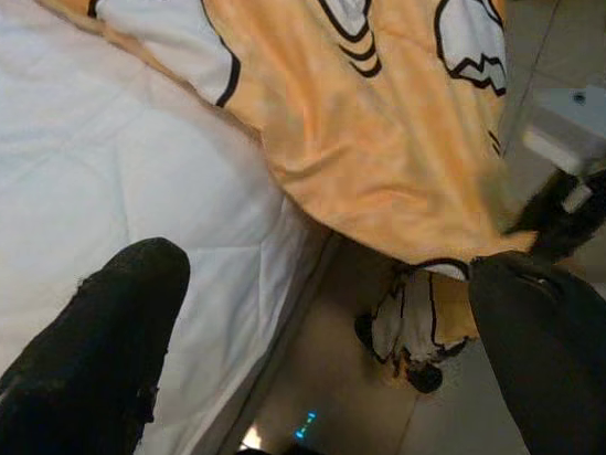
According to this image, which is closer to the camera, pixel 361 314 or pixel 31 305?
pixel 31 305

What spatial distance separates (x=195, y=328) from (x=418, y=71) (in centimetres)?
26.9

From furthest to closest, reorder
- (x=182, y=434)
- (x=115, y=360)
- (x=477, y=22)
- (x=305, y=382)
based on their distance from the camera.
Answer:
(x=305, y=382)
(x=477, y=22)
(x=182, y=434)
(x=115, y=360)

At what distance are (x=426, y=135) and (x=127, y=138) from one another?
221 mm

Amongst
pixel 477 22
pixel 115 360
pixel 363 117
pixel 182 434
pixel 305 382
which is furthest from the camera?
pixel 305 382

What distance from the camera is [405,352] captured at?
2.518ft

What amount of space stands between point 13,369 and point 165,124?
0.28 metres

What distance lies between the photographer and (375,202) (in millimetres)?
323

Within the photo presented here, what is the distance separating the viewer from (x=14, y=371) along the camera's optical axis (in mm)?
59

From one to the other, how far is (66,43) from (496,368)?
36.8cm

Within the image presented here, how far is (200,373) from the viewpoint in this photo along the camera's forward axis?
29.4cm

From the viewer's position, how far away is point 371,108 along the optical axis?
0.34 meters

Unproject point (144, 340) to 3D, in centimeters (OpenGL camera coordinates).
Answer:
(-2.8, -2.0, -7.7)

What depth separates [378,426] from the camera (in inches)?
32.33

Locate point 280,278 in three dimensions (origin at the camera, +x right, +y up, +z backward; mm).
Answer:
(-18, -41, -358)

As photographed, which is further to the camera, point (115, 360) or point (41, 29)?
point (41, 29)

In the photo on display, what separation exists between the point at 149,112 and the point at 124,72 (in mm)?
40

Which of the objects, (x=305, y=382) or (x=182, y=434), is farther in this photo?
(x=305, y=382)

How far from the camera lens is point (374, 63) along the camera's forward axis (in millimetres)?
363

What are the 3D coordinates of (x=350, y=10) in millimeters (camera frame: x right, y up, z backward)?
(38, 175, -365)

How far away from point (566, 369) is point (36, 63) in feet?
1.23

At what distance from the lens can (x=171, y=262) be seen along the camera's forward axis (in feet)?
0.30

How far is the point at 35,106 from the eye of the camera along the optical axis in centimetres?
31.1
